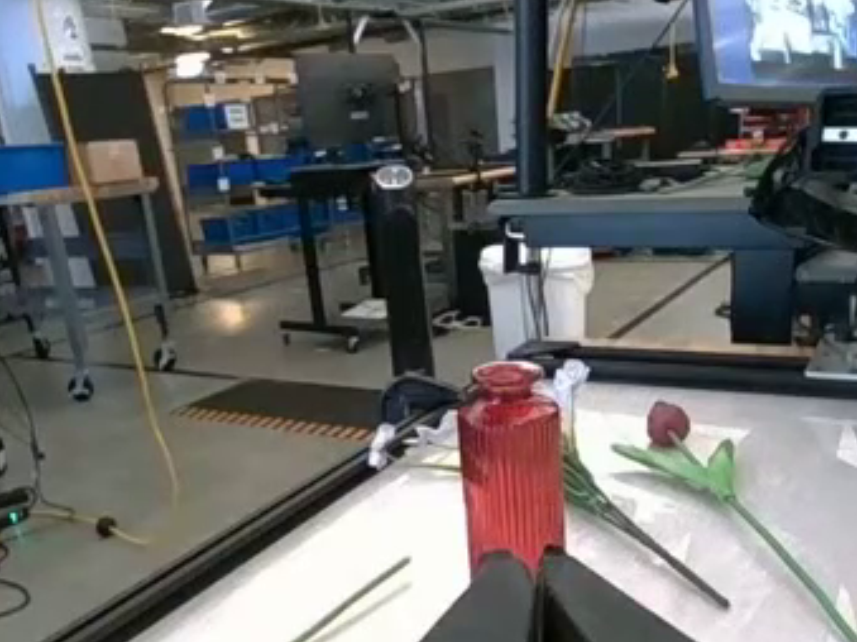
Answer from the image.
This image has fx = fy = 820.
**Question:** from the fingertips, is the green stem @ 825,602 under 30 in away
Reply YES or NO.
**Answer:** YES

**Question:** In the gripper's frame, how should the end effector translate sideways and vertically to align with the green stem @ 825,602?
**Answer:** 6.8 in right, 6.3 in down

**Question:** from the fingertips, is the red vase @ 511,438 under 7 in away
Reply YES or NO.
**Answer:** NO

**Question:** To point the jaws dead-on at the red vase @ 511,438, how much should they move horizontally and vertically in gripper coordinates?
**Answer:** 0.5 in right, 2.9 in down

